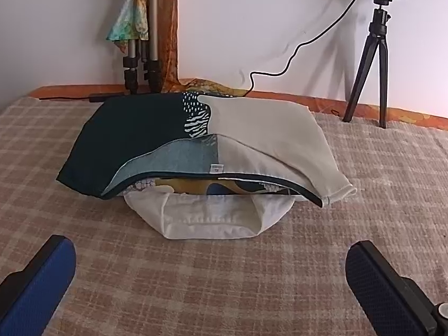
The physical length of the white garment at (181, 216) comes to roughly 15.4 centimetres.
